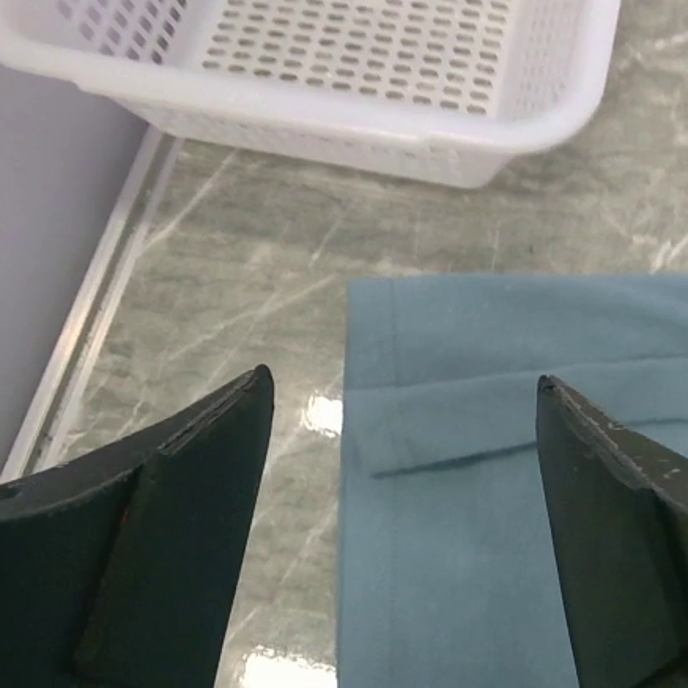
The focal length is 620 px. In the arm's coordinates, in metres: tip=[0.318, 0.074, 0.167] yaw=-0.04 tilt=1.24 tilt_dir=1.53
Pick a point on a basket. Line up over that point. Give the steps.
Basket: at (432, 57)
Spot straight below the gripper: (416, 466)
Offset right in the image ≈ 0.007 m
Offset up in the image ≈ 0.231 m
Image right, in the arm's axes = (cos(yaw), sin(yaw)) = (cos(-0.04), sin(-0.04)) = (0.999, -0.040)
Image up, in the arm's axes = (-sin(yaw), cos(yaw)) = (0.040, 0.999)
Move = offset right * image right + offset up * image up = 0.007 * (0.999, -0.040) + 0.231 * (0.040, 0.999) = (0.016, 0.230) m
Goal = tip + move = (0.318, 0.074) + (0.016, 0.230) = (0.334, 0.304) m
Distance to move = sqrt(0.016^2 + 0.230^2) = 0.231 m
Lined up before moving (within 0.02 m)? 0.231 >= 0.02, so no
